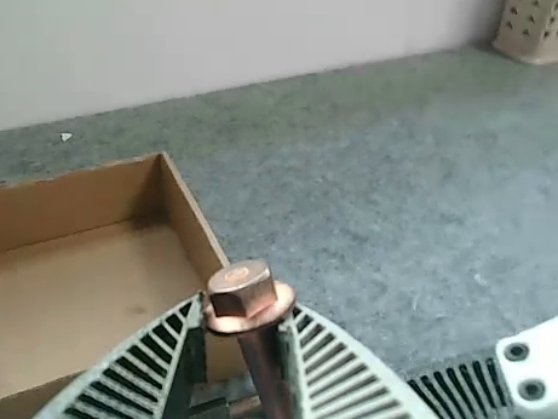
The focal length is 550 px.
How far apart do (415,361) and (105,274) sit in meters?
0.195

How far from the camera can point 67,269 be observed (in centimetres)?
34.3

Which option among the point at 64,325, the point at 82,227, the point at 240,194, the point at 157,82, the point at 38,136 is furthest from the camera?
the point at 157,82

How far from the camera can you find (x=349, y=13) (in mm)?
563

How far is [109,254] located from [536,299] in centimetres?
27.4

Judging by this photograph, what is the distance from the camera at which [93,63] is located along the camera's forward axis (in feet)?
1.550

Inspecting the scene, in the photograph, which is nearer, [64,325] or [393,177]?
[64,325]

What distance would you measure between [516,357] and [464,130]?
392 millimetres

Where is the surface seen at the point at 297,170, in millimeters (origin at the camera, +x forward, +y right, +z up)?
(442, 15, 32)

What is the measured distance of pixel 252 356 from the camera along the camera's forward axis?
124mm

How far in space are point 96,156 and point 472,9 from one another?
0.450 meters

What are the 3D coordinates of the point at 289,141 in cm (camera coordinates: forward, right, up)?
(47.4, 0.9, 5.9)

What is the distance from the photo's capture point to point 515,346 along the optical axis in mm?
139

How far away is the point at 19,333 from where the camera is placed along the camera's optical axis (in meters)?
0.304

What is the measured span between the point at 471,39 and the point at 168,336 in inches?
25.10

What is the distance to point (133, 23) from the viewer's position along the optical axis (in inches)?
18.47

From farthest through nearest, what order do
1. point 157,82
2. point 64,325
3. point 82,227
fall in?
point 157,82 > point 82,227 > point 64,325

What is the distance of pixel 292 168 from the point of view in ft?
1.454

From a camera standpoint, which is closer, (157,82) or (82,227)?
(82,227)

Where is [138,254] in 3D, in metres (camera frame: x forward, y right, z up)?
(0.357, -0.093, -0.030)

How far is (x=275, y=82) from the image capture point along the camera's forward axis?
1.815ft

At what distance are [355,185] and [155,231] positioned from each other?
15.9 cm

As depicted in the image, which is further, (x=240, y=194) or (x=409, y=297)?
(x=240, y=194)
